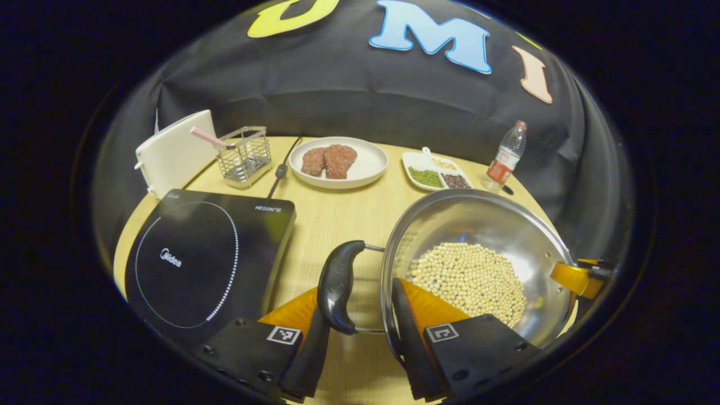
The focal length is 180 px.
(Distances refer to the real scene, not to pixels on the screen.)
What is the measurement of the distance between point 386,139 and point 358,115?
118 millimetres

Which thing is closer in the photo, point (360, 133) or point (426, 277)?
point (426, 277)

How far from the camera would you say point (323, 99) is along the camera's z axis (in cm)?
41.4

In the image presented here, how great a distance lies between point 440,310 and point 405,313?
2.1 cm

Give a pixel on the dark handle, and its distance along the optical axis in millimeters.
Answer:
[337,284], 103 millimeters

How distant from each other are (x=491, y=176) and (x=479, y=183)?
0.044 meters

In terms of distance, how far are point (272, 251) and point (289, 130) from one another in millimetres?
479

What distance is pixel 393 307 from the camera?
0.099 m

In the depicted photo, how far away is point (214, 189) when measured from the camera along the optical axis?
0.985ft

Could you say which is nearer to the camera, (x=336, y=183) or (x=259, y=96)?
(x=336, y=183)

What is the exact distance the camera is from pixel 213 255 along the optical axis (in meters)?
0.138

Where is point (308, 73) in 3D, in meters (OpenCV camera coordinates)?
(-0.141, -0.412, 0.349)

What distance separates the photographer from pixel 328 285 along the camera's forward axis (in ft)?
0.334

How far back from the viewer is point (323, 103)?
0.423 metres

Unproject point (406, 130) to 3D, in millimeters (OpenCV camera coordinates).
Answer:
(136, -247, 468)

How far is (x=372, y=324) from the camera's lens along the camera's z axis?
157 millimetres

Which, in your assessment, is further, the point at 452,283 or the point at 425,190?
the point at 425,190

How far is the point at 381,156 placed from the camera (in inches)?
15.92
